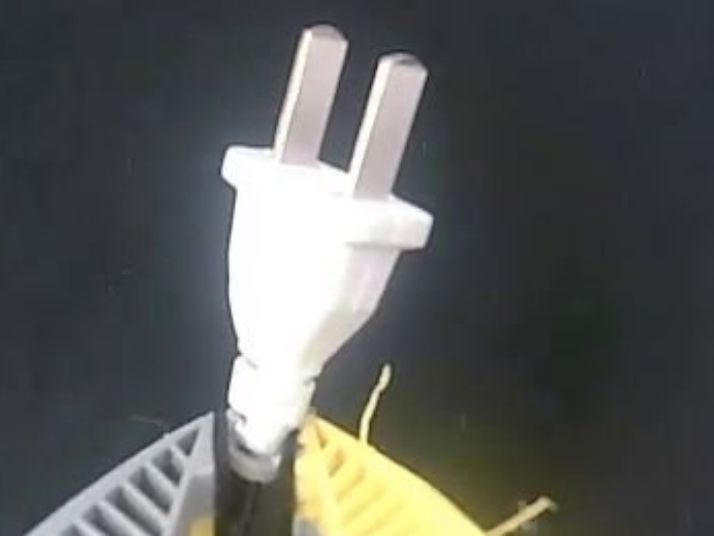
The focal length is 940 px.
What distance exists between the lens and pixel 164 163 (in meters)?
0.216

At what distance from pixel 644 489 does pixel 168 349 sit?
4.36 inches

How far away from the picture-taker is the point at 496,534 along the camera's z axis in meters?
0.202

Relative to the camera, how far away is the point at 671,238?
0.752ft

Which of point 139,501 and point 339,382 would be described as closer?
point 139,501

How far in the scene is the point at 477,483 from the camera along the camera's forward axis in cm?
20.5

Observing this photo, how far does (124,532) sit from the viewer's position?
101 millimetres

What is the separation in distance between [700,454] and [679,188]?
65 mm

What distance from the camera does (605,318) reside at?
8.69 inches

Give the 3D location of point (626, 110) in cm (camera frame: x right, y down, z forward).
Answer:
(6.7, -3.9, 23.8)

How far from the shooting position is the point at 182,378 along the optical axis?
20.3 centimetres

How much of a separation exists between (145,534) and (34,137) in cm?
13.6

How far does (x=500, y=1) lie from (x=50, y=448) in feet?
0.502

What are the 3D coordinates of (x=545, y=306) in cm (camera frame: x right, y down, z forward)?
(4.4, 0.9, 22.0)

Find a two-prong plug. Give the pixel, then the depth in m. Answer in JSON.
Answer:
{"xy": [314, 252], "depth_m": 0.116}

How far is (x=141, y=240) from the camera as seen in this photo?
0.210 metres

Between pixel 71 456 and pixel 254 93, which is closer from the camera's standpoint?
pixel 71 456

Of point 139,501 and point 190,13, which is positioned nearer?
point 139,501
